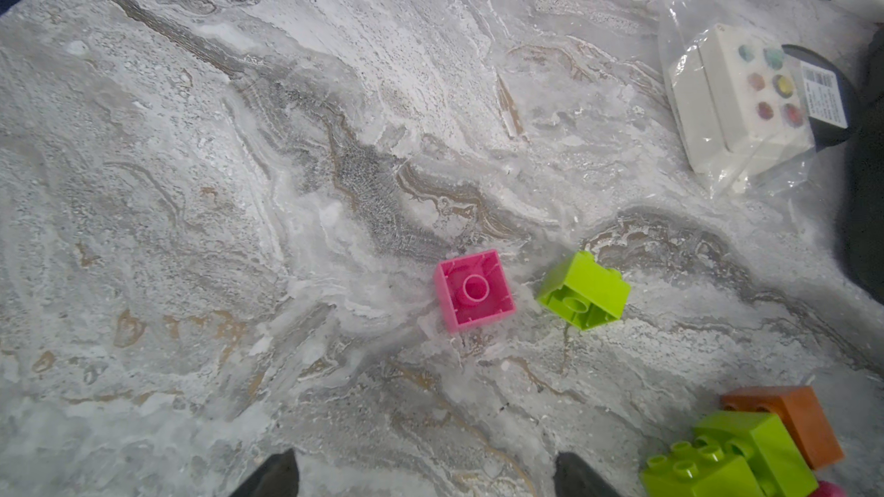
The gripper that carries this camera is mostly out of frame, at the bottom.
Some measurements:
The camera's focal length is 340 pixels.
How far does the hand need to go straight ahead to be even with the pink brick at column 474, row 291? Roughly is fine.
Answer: 9 centimeters
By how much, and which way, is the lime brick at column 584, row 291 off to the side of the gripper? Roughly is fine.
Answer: right by 8 centimeters
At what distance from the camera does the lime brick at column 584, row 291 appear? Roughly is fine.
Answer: 16 centimeters
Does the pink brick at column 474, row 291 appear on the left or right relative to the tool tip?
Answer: right
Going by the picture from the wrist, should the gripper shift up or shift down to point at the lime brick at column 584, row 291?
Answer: up
